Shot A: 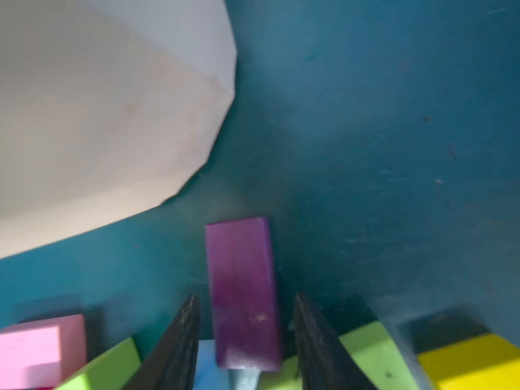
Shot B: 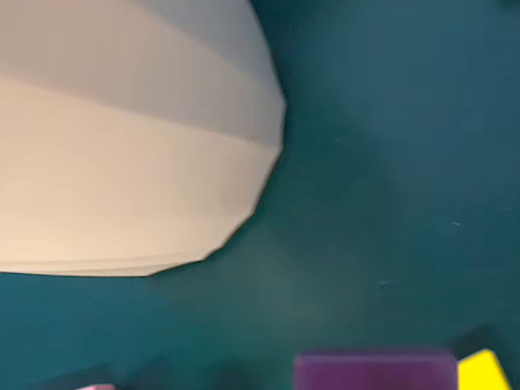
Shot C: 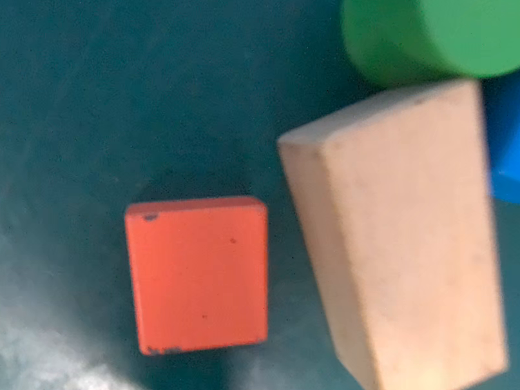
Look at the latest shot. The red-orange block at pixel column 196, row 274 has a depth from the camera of 9.2 cm.
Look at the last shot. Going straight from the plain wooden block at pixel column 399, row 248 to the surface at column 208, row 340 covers 4.4 cm.
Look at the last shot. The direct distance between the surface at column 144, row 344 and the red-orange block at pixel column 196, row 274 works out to 1.9 cm.
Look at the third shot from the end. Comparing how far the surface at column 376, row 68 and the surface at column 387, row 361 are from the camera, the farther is the surface at column 376, row 68.
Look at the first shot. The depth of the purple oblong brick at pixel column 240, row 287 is 9.7 cm.
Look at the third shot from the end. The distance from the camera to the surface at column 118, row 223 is 12.8 cm.
